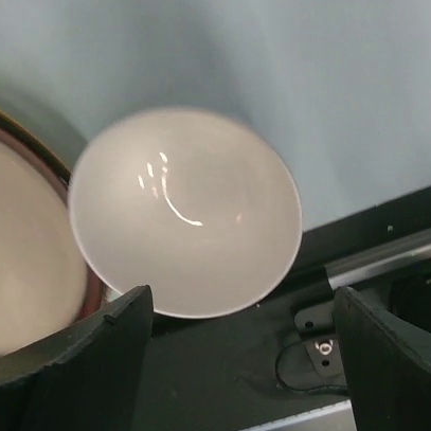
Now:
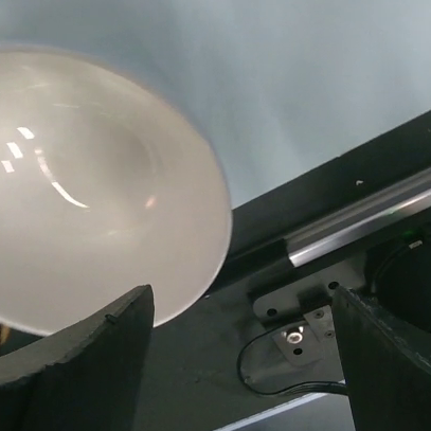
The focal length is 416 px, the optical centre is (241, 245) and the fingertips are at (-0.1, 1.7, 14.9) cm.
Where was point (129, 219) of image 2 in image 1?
[220, 230]
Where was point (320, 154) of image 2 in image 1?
[361, 202]
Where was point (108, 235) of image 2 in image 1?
[202, 241]
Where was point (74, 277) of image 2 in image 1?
[175, 269]
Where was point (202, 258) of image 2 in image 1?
[271, 266]
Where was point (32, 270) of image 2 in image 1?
[146, 259]
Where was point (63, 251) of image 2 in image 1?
[168, 249]
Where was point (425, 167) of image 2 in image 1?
out of view
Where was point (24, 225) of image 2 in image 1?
[145, 226]
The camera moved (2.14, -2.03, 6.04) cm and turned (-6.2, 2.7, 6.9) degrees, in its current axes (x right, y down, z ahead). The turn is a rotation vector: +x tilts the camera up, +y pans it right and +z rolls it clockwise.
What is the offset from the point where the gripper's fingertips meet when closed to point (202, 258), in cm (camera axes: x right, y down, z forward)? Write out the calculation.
Match in image 1: (271, 266)
Lens distortion: small
Corrected for the turn = (271, 266) rotated by (6.2, -2.7, -6.9) degrees = (251, 218)
Parallax in x = 251 - 202 = 49 px
Pixels from centre = 251 - 241 = 10 px
Depth = (focal length * move right - pixels from centre * move ahead) / parallax = (416 * 2.14 - 10 * 6.04) / 49 = (890.24 - 60.4) / 49 = 829.84 / 49 = 16.9 cm
Right of the camera = (x - centre x) * depth / focal length = (202 - 241) * 16.9 / 416 = -1.6 cm
Down from the camera = (y - centre y) * depth / focal length = (258 - 245) * 16.9 / 416 = 0.5 cm
From the fingertips = (right, down, depth) - fingertips = (-1.6, 0.5, 16.9) - (-0.1, 1.7, 14.9) = (-1.5, -1.2, 2.0) cm
Would closing now pinch that exact spot? no
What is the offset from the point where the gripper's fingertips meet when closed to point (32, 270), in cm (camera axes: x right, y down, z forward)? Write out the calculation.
Match in image 1: (146, 259)
Lens distortion: small
Corrected for the turn = (146, 259) rotated by (6.2, -2.7, -6.9) degrees = (125, 227)
Parallax in x = 125 - 32 = 93 px
Pixels from centre = 125 - 241 = -116 px
Depth = (focal length * move right - pixels from centre * move ahead) / parallax = (416 * 2.14 - (-116) * 6.04) / 93 = (890.24 - (-700.64)) / 93 = 1590.88 / 93 = 17.1 cm
Right of the camera = (x - centre x) * depth / focal length = (32 - 241) * 17.1 / 416 = -8.6 cm
Down from the camera = (y - centre y) * depth / focal length = (270 - 245) * 17.1 / 416 = 1.0 cm
From the fingertips = (right, down, depth) - fingertips = (-8.6, 1.0, 17.1) - (-0.1, 1.7, 14.9) = (-8.5, -0.7, 2.2) cm
Would closing now pinch that exact spot? no
